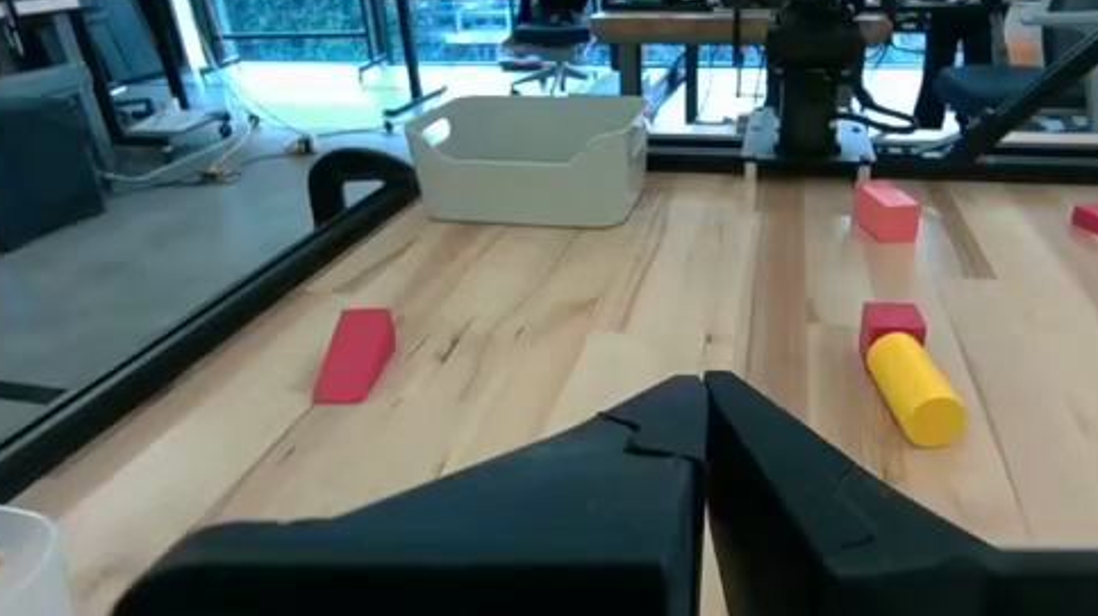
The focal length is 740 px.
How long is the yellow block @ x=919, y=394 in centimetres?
6.6cm.
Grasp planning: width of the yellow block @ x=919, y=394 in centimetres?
2.9cm.
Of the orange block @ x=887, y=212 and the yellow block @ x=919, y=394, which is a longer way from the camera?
The orange block.
